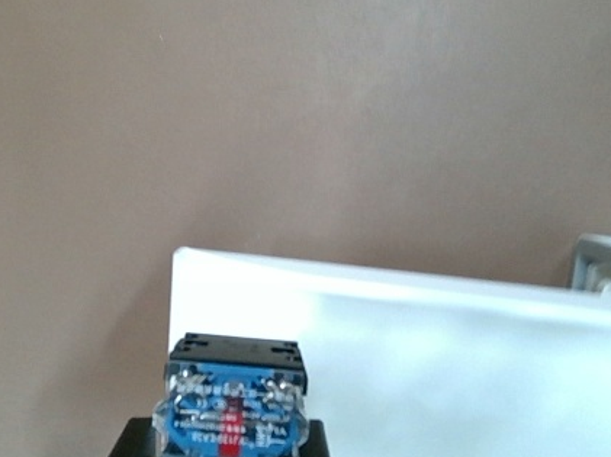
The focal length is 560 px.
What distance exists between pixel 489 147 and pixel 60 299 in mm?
353

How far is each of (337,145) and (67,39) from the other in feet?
0.741

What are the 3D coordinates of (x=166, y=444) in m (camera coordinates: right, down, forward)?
(-0.033, 0.051, 0.129)

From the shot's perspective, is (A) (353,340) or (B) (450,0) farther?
(B) (450,0)

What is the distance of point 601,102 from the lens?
381 mm

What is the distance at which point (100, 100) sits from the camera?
16.88 inches

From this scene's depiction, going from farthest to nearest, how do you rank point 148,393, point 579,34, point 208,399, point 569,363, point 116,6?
point 148,393, point 116,6, point 579,34, point 569,363, point 208,399

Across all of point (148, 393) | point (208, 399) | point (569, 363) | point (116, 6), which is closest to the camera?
point (208, 399)

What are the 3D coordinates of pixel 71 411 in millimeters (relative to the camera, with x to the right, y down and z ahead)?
(-201, 157, 462)

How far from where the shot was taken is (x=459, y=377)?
0.333 meters

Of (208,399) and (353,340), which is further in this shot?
(353,340)

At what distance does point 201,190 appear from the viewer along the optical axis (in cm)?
42.6

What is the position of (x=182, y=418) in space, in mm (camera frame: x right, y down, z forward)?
(-29, 45, 130)

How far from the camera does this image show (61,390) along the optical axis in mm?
461

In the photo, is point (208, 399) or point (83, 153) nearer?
point (208, 399)

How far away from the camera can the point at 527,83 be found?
38.6cm

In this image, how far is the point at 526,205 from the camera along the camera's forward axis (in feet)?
1.296

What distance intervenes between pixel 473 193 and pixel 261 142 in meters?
0.154

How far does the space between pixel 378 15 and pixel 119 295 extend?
28.7 cm

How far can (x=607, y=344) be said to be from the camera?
1.062 ft

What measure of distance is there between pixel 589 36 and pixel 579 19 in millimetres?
13

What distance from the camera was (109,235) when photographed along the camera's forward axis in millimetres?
439

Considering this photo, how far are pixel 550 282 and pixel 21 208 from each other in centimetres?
41.0
